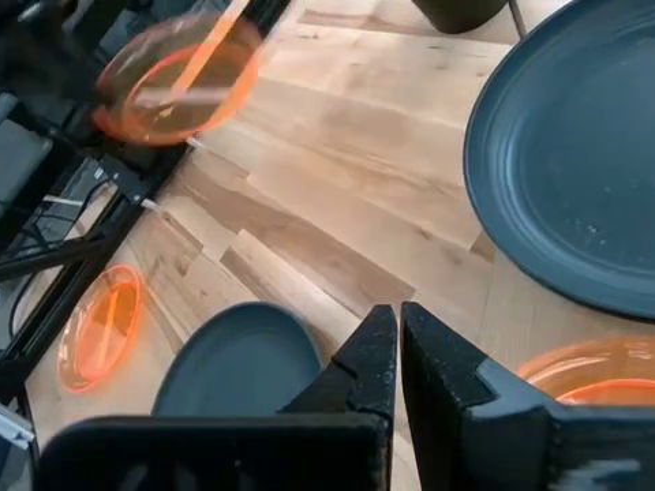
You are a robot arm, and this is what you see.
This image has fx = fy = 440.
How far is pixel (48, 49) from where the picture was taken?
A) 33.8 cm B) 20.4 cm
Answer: A) 33.8 cm
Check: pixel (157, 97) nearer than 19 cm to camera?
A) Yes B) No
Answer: B) No
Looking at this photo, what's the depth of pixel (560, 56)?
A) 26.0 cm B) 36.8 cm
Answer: A) 26.0 cm
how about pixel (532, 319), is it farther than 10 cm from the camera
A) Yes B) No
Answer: A) Yes
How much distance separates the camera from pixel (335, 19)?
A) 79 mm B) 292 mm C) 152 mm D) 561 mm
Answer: D) 561 mm
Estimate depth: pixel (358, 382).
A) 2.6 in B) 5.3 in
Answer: A) 2.6 in
